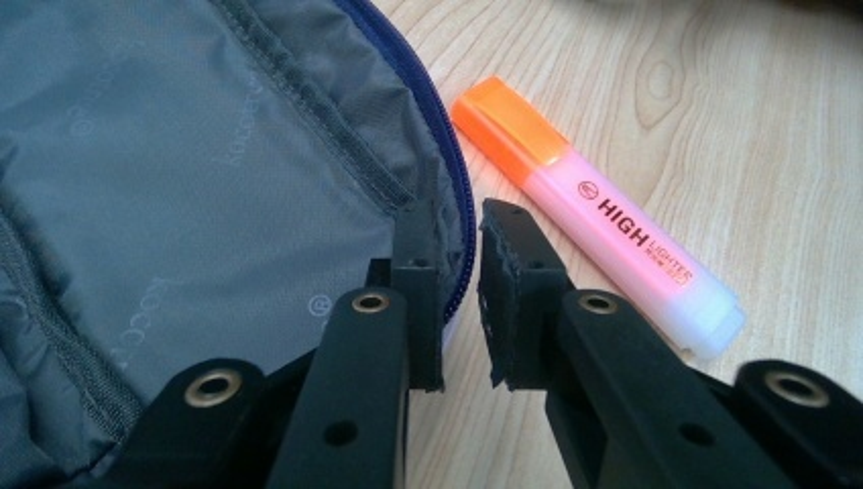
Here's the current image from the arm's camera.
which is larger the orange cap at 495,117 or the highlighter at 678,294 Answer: highlighter
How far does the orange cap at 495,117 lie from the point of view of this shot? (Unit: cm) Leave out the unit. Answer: 15.7
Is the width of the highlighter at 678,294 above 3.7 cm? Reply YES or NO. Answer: NO
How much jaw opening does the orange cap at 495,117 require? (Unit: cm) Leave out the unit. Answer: 2.3
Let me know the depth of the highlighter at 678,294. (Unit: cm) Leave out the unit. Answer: 13.9
